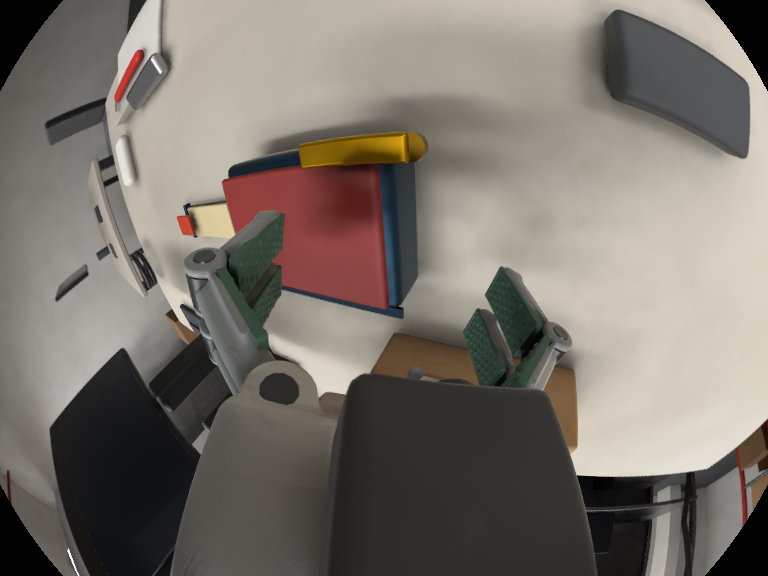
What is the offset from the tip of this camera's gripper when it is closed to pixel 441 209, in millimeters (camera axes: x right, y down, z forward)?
(41, -54, 47)

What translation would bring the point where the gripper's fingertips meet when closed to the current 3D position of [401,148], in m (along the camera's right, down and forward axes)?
(0.006, -0.054, -0.038)

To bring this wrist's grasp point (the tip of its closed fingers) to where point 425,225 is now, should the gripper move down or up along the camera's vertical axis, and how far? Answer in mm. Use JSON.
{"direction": "up", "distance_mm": 44}

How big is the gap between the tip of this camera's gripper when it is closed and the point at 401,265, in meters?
0.042

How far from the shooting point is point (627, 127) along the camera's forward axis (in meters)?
0.089

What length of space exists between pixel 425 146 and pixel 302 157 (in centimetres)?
6.4

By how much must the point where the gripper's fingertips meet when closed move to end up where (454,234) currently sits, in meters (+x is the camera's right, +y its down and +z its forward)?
(0.052, -0.037, 0.054)

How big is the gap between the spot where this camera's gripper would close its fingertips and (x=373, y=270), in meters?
0.029

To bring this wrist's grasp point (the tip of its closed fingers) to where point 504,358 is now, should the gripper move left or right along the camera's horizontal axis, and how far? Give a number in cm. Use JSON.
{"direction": "right", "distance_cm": 5.9}

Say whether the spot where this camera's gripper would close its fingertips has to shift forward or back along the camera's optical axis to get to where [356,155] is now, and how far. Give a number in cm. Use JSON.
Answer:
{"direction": "back", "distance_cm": 2.9}

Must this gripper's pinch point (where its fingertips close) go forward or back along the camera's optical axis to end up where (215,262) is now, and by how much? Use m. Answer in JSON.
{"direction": "back", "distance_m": 0.064}

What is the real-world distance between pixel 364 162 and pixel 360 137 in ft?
0.039

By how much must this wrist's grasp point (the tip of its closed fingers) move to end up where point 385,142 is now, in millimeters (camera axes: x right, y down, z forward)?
(-1, -58, -37)

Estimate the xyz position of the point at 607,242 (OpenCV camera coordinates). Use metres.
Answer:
(0.160, -0.033, 0.136)

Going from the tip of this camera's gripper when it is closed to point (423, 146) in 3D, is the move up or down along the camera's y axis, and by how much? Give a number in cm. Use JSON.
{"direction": "up", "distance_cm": 5.5}

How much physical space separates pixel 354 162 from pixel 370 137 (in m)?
0.015

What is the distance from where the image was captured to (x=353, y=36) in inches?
4.96

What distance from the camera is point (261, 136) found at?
20.7 centimetres

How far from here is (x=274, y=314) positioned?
37.7cm

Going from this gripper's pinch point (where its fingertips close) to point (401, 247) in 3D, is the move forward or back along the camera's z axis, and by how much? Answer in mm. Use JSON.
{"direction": "forward", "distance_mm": 33}
